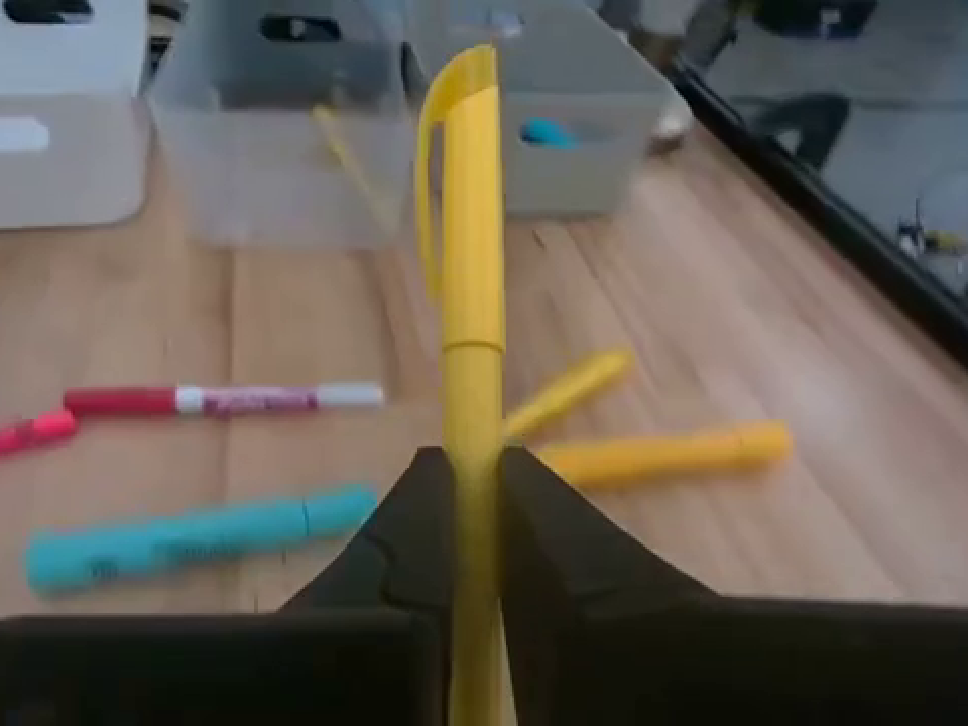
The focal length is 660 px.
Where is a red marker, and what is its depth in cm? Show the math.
Location: (178, 400)
Edge pixels: (63, 403), (384, 398)
Apparent size = sqrt((384 - 63)**2 + (403 - 398)**2) = 321 px
Real size ~ 13.6 cm
Distance from the camera = focal length * real size / apparent size = 660 * 13.6 / 321 = 28.0 cm
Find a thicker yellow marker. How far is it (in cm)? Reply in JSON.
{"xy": [460, 103], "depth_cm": 11.8}
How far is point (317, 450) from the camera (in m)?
0.278
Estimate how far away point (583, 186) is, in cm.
41.0
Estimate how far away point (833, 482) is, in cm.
28.8
